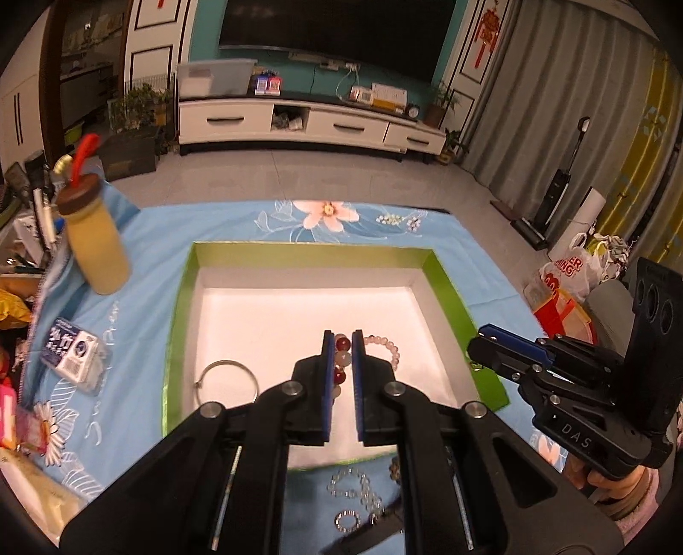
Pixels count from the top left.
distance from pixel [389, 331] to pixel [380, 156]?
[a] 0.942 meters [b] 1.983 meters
b
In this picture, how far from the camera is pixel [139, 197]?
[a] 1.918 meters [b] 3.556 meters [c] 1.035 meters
c
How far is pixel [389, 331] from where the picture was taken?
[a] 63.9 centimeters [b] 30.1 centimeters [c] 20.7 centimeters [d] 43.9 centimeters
b
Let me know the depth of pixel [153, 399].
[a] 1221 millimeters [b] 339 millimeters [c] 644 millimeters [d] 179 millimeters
d
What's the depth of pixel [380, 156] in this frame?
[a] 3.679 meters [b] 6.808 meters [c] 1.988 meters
c
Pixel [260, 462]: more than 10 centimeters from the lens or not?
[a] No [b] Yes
a
